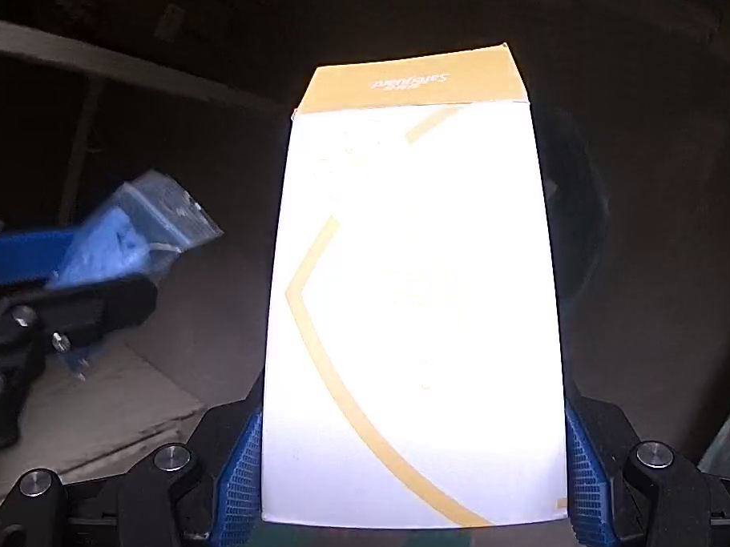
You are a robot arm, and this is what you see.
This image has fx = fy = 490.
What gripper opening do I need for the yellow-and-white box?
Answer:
Roughly 0.057 m
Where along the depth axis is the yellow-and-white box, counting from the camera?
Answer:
Roughly 0.089 m
